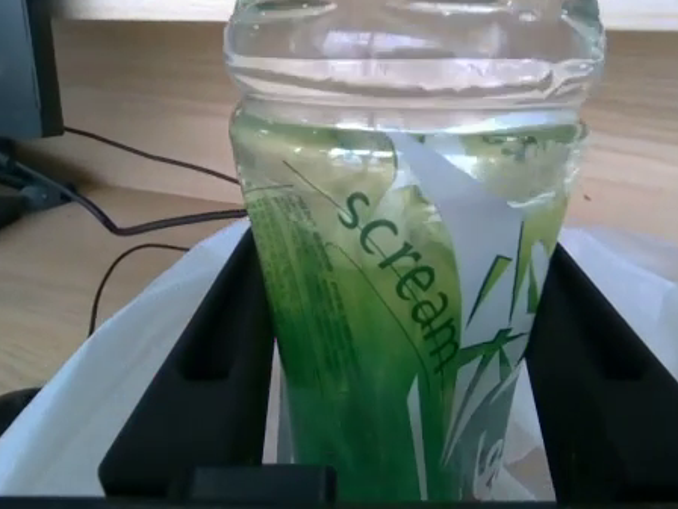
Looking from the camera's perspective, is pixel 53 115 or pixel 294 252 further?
pixel 53 115

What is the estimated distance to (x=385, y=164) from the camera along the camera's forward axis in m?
0.074

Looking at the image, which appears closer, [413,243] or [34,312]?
[413,243]

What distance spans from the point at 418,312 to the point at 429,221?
0.016 metres

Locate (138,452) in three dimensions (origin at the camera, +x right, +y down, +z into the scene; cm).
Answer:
(-2.7, 2.7, 6.8)

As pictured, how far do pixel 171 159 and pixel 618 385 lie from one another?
418 millimetres

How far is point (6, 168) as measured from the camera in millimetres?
458

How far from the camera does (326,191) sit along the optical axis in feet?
0.256

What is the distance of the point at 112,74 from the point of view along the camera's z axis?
419 mm

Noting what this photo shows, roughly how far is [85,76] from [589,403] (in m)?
0.467

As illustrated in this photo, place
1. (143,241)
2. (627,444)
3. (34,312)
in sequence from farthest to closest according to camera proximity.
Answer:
(143,241) → (34,312) → (627,444)

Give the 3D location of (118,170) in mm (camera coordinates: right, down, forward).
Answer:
(-200, -77, 461)

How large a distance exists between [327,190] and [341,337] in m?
0.027

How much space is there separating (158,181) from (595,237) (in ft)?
1.208

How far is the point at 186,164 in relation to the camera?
0.433 metres

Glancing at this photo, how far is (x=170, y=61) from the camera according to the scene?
39.4 cm

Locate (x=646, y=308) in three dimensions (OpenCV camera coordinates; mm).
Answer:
(117, 20, 184)

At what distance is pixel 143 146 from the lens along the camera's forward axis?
44.4 centimetres

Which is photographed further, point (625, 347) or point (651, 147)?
point (651, 147)

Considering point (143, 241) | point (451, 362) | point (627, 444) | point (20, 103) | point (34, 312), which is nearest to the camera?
point (627, 444)

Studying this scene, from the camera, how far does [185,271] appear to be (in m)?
0.144

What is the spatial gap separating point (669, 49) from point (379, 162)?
28.8 cm

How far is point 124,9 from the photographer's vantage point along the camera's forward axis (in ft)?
0.900
